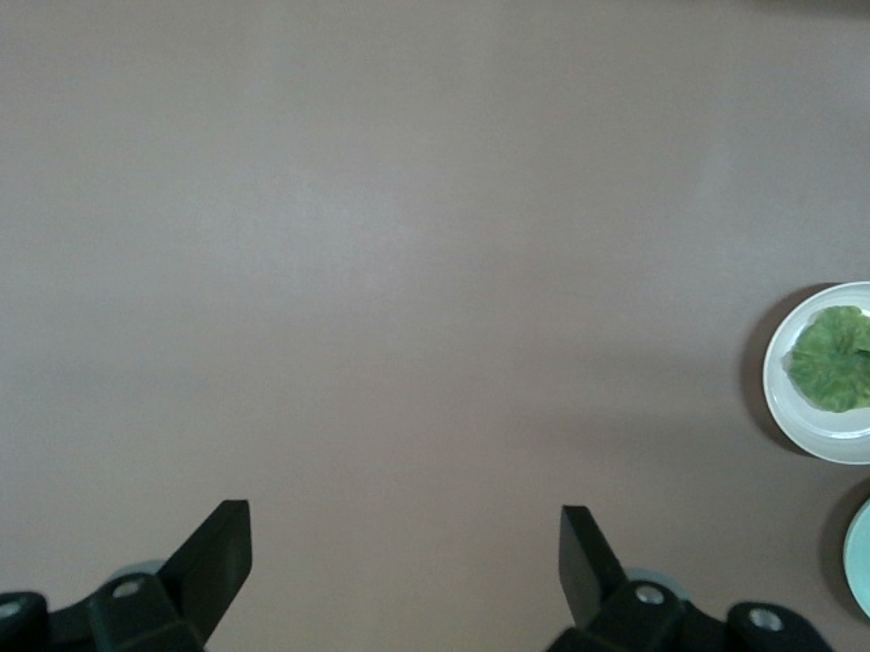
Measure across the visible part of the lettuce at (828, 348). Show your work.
True span: about 11.3 cm
Edges: (828, 309), (828, 410)
Span in pixels = 410 - 309 = 101 px
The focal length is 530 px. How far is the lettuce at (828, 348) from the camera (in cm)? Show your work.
Distance = focal length * true span / span in pixels = 530 * 11.3 / 101 = 59.3 cm
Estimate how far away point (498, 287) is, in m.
0.607
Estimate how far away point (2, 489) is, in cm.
67.8
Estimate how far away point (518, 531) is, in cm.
62.9
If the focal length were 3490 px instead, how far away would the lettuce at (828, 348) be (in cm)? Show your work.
Distance = focal length * true span / span in pixels = 3490 * 11.3 / 101 = 390.5 cm
